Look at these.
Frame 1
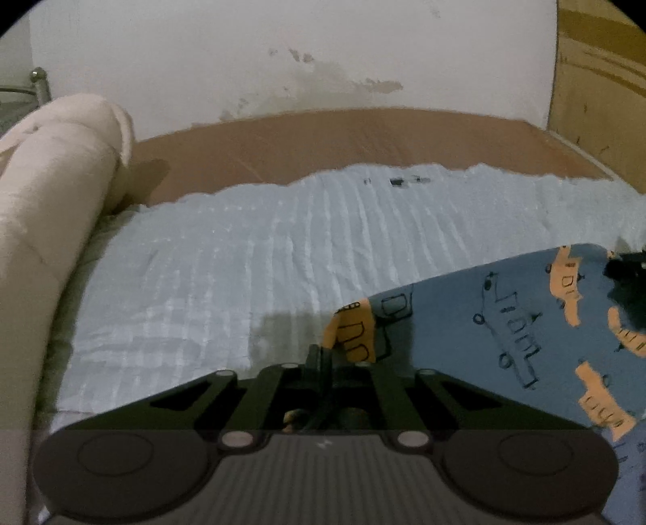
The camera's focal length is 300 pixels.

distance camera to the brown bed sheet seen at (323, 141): 0.681 metres.
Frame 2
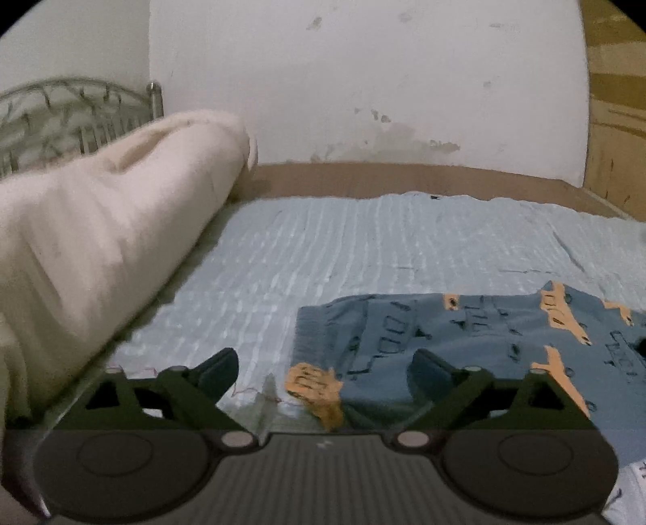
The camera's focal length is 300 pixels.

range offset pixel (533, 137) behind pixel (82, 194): 0.820 metres.
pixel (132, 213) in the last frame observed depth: 0.272 metres.
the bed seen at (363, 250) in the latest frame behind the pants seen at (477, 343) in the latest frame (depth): 0.193 metres.
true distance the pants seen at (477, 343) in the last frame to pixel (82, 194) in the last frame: 0.408 metres.
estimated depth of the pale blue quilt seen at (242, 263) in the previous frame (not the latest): 0.273 metres.
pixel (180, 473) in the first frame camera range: 0.045 metres.
